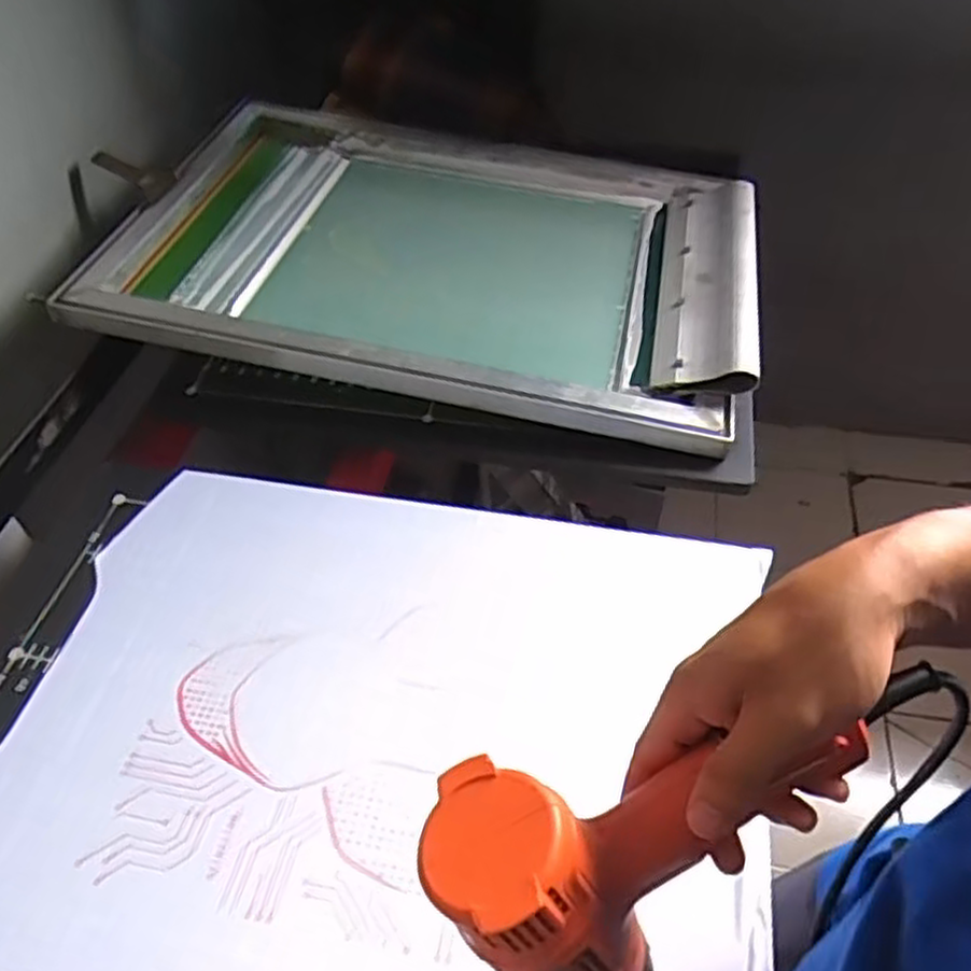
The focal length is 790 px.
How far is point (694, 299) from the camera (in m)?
0.81
